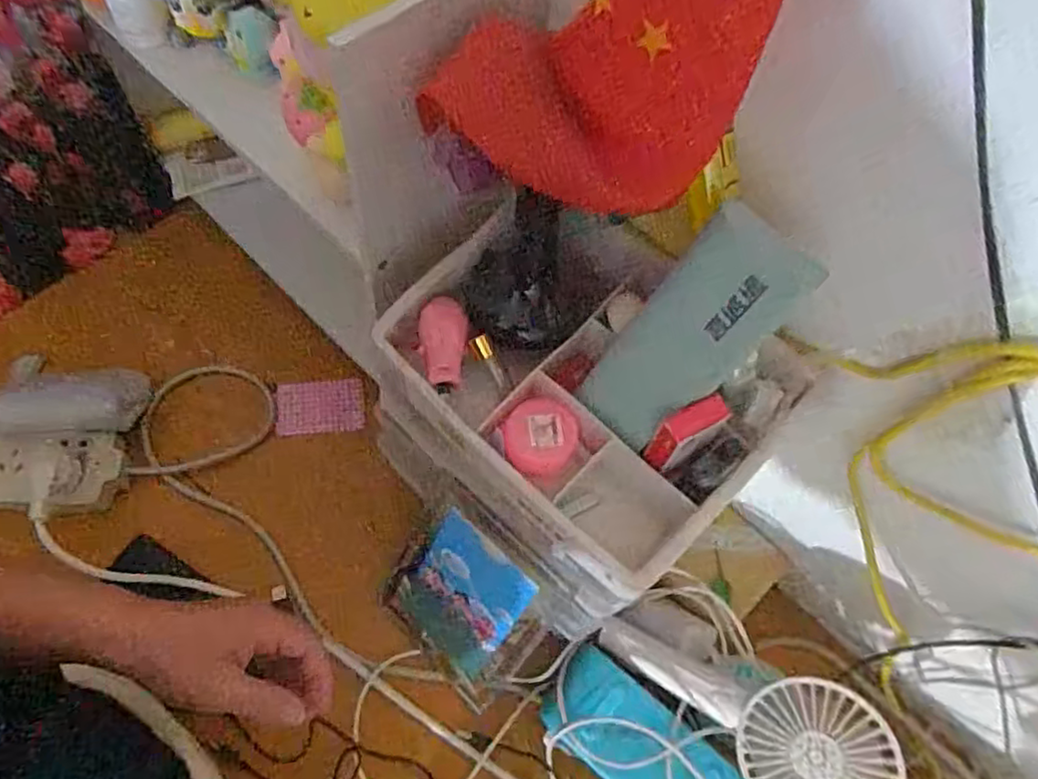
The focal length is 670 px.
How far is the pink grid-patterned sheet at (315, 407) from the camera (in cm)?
67.3
